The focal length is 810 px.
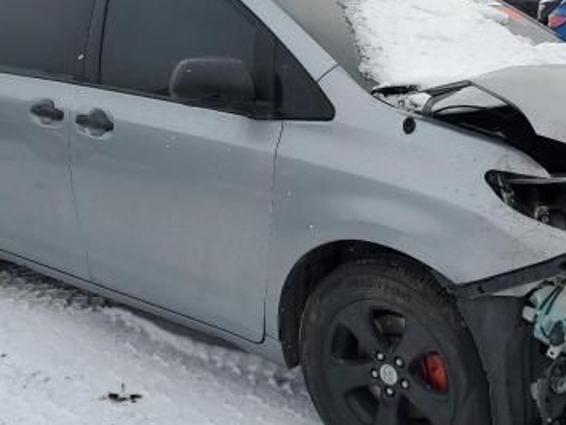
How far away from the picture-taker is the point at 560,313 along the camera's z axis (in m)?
2.37

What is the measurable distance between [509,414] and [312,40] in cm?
144

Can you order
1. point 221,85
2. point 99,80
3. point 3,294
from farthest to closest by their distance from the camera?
point 3,294 → point 99,80 → point 221,85

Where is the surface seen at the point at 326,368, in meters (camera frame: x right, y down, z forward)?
(0.16, 0.56, 2.91)

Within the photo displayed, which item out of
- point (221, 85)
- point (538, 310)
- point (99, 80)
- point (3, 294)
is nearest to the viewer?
point (538, 310)

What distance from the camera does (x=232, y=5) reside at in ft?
10.2

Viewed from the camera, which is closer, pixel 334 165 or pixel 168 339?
pixel 334 165

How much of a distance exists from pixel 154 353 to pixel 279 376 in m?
0.62

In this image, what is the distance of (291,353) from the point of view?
3.11 meters

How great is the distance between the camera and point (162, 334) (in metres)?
4.00

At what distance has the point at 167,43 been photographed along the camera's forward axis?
3.34 m

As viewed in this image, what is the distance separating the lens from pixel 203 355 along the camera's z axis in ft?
12.5

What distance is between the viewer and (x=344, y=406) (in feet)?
9.54

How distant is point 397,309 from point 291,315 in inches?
21.0

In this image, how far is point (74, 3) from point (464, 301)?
232 cm

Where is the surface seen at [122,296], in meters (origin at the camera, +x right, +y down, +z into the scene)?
(-0.72, 0.37, 3.68)

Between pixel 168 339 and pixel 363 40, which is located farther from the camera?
pixel 168 339

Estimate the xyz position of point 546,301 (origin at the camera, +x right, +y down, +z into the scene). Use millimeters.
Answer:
(784, 264, 2392)

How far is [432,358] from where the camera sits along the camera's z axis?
8.79 ft

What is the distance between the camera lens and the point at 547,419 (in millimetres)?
2421

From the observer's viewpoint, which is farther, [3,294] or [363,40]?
[3,294]

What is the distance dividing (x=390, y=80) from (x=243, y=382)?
58.9 inches

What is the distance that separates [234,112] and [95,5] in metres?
1.04
